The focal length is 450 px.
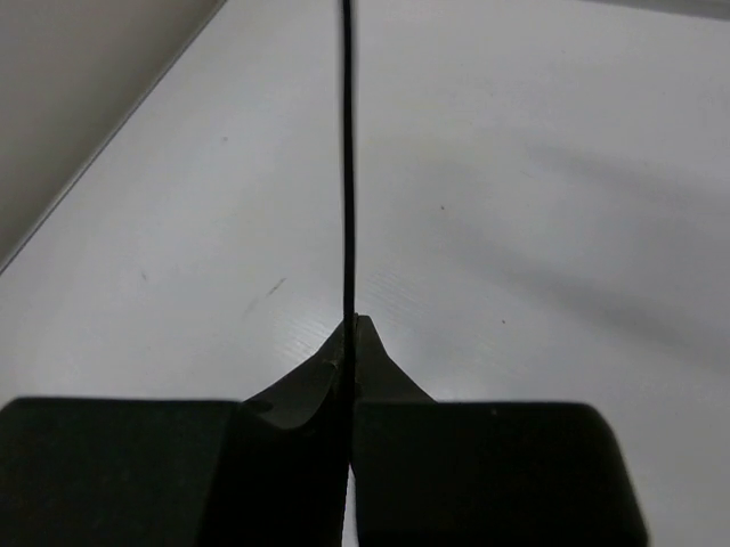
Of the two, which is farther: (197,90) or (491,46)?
(197,90)

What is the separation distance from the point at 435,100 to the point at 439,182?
98mm

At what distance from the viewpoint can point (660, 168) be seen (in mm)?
357

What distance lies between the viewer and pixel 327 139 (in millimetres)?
455

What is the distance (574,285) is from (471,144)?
0.524ft

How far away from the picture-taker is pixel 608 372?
30.7 centimetres

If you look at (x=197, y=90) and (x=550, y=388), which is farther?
(x=197, y=90)

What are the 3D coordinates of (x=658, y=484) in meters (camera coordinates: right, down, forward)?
(0.176, 0.133, 0.274)

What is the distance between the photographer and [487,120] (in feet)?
1.368

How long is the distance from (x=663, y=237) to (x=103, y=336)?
494mm

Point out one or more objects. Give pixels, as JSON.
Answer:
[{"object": "cord", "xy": [348, 171]}]

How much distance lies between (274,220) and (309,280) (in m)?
0.078

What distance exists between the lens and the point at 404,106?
0.449 m

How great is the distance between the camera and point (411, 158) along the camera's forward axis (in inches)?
16.54

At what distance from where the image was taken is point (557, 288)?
338 millimetres

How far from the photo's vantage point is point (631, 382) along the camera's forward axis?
30.1 centimetres

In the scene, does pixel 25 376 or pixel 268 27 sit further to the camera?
pixel 268 27

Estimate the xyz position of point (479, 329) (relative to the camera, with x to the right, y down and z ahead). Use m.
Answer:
(0.079, 0.045, 0.340)
